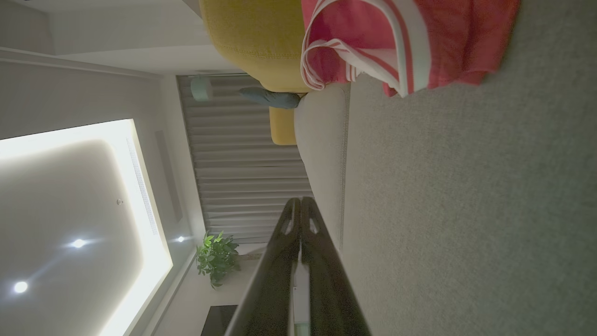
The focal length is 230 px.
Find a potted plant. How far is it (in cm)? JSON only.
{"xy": [216, 256], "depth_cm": 354.4}
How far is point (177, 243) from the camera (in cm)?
377.3
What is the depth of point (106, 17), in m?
1.534
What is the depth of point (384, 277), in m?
0.264
